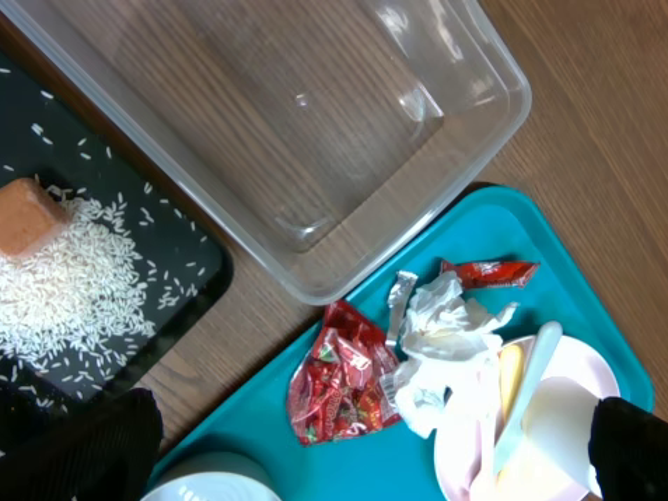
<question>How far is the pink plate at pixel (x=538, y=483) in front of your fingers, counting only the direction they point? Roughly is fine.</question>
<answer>21 centimeters.</answer>
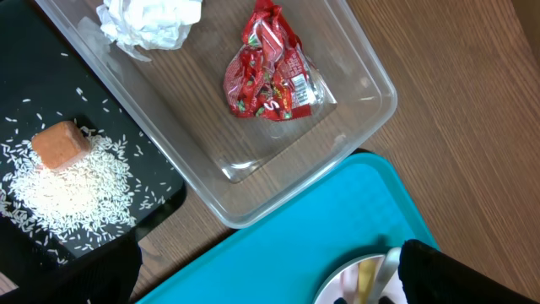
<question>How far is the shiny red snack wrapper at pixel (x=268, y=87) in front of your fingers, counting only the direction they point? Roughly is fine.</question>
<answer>22 centimeters.</answer>
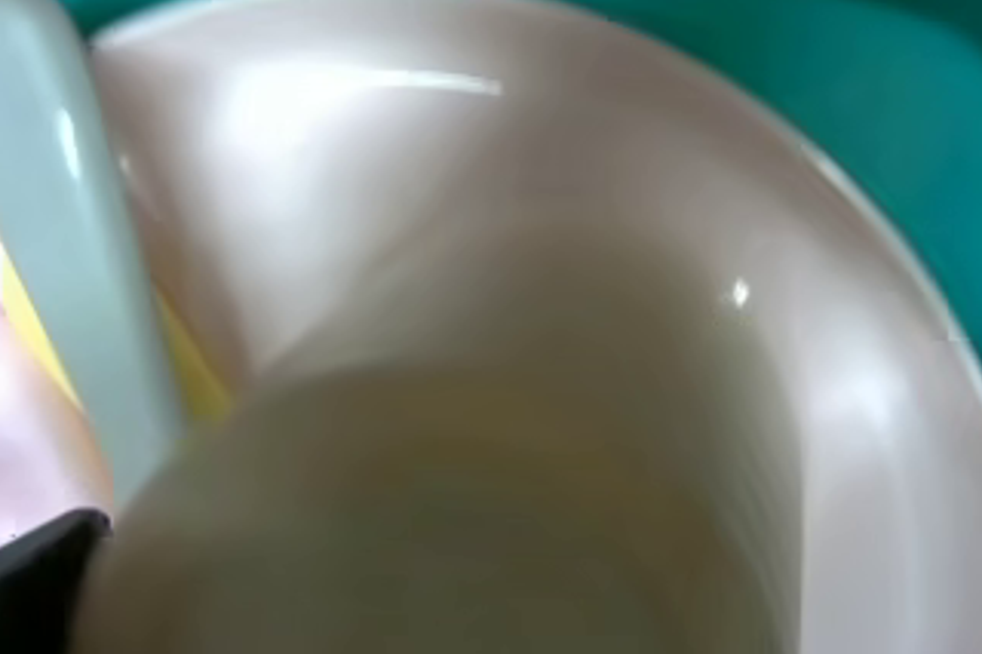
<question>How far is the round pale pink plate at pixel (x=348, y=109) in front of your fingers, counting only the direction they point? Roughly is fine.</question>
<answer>7 centimeters.</answer>
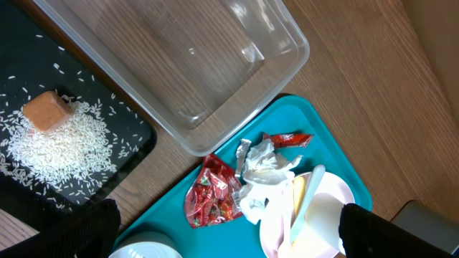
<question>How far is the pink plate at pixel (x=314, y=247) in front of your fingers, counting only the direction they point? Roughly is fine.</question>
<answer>22 centimeters.</answer>
